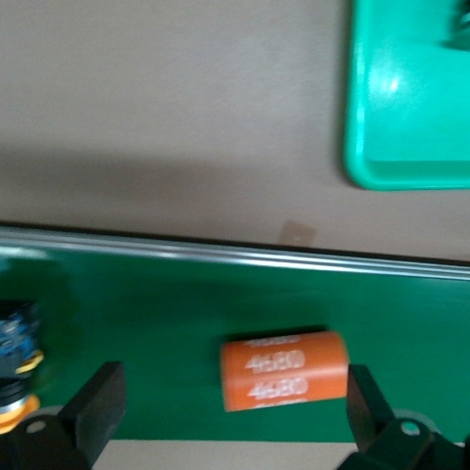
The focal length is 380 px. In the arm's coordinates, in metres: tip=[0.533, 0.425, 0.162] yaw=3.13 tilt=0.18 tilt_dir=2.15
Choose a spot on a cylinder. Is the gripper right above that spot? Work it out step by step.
Cylinder: at (289, 369)
Going straight down, the gripper lands at: (233, 287)
Gap right in the image ≈ 0.034 m
Gap up in the image ≈ -0.050 m
Image right, in the arm's axes = (cos(yaw), sin(yaw)) = (cos(3.13), sin(3.13)) = (-1.000, 0.012)
Image up, in the arm's axes = (-sin(yaw), cos(yaw)) = (-0.012, -1.000)
Move = gap right × image right + gap up × image up = 0.034 × (-1.000, 0.012) + (-0.050) × (-0.012, -1.000) = (-0.033, 0.050) m
Target = tip + move = (0.533, 0.425) + (-0.033, 0.050) = (0.500, 0.475) m
Length of the move = √((-0.033)² + 0.050²) = 0.060 m
Lined up (within 0.02 m)? 0.060 ≥ 0.02, so no
